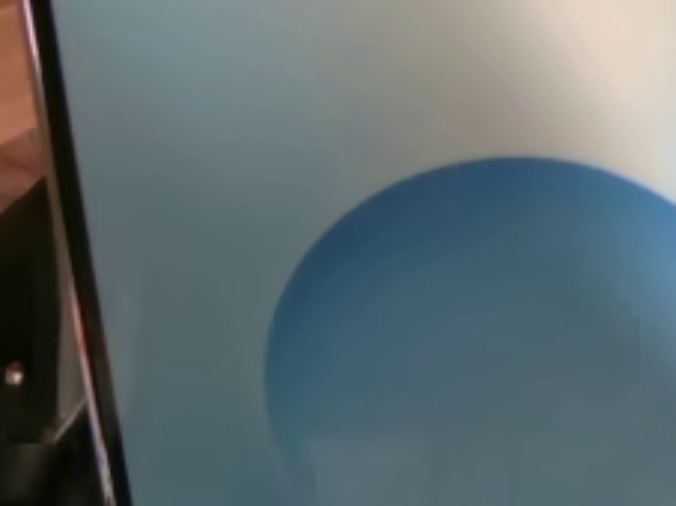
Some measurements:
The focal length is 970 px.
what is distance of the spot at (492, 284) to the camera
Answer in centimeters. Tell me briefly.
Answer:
Somewhere near 7.3 centimetres.
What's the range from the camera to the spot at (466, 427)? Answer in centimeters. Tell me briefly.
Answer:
The spot at (466, 427) sits about 7.8 centimetres away.
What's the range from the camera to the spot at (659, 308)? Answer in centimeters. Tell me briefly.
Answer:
It's about 7.1 centimetres away.
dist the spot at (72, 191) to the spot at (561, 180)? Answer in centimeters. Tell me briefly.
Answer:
~3.6 centimetres
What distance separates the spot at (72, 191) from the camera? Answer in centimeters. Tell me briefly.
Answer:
7.6 centimetres, roughly.
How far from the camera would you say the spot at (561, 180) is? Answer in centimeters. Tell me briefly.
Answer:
Looks like 6.9 centimetres.
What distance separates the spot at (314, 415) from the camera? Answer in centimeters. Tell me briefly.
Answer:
About 8.0 centimetres from the camera.
